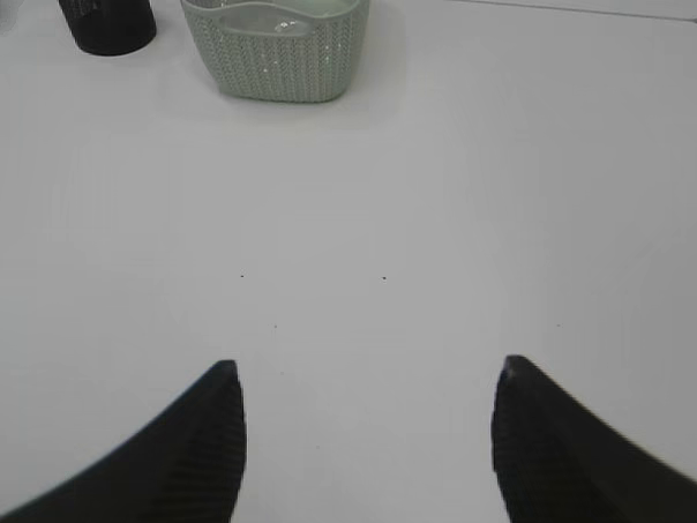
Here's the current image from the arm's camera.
Say how the jaws should travel, in their own frame, to arrive at the basket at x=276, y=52. Use a full sentence.

Using the gripper's own axes, the move from the fingertips to the basket is 6.6 cm to the left, 3.2 cm up and 39.3 cm forward.

